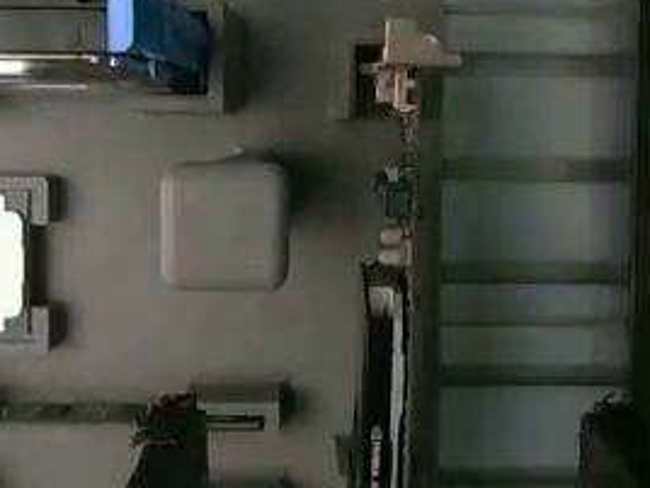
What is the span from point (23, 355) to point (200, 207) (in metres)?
0.18

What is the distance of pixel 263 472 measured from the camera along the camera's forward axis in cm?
37.0

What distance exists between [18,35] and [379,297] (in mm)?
134

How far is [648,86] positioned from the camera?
0.34m

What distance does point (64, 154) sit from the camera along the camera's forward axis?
0.35 meters

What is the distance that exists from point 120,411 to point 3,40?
0.595 feet

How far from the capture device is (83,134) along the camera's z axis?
1.162 ft

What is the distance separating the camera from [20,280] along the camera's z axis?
0.35m

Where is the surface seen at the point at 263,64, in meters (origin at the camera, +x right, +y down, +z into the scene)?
(-0.023, -0.067, 0.352)

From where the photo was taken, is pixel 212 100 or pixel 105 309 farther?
pixel 105 309

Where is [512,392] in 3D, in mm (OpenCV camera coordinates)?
(72, 56, 373)

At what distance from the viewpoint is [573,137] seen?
1.180 feet

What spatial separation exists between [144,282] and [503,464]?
0.506 feet

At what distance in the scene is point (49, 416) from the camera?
350 mm

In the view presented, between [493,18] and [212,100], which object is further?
[493,18]

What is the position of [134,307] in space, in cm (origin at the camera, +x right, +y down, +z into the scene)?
(-7.1, 2.3, 36.3)

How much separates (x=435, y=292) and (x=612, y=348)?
2.83 inches

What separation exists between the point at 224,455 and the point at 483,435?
0.326 feet

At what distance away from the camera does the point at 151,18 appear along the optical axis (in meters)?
0.20

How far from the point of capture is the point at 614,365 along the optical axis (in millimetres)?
370
